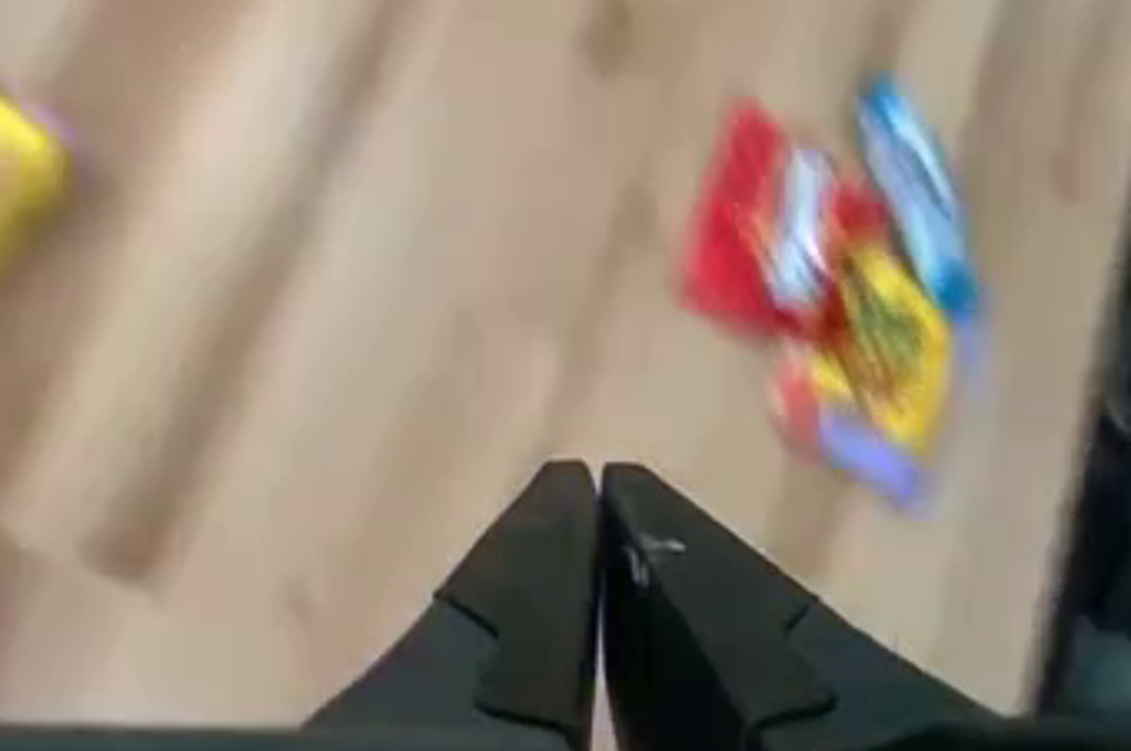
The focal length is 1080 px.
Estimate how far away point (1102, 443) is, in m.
0.44
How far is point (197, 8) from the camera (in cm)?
31.7
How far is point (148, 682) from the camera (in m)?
0.29
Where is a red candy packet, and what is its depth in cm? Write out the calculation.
Location: (790, 211)
Endpoints: (702, 194), (842, 264)
Size in the image = √((842 − 702)² + (264 − 194)²) = 157 px
Real size ≈ 5.8 cm
Depth = focal length × real size / size in the image = 1080 × 5.8 / 157 = 39.9 cm
